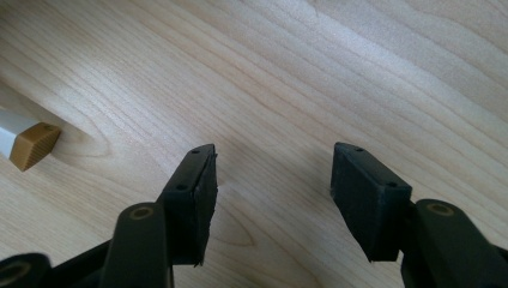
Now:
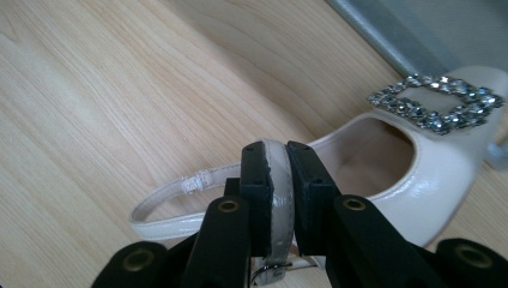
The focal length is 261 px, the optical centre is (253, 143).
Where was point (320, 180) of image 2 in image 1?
on the gripper
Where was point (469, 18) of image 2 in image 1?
out of view
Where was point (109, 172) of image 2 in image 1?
out of view
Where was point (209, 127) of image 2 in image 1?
out of view
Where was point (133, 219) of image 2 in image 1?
out of view
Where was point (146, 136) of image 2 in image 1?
out of view
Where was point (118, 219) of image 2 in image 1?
out of view
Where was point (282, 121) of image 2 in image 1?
out of view
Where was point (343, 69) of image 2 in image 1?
out of view
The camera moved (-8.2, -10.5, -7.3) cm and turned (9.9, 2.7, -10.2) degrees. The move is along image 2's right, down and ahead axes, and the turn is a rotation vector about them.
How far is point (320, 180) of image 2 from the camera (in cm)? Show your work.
Match in image 1: it moves with the camera, so can't triangulate
Depth by eye ≈ 7.9 cm
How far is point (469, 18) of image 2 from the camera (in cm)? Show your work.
Match in image 1: out of view, so can't triangulate
Depth by eye ≈ 19.7 cm
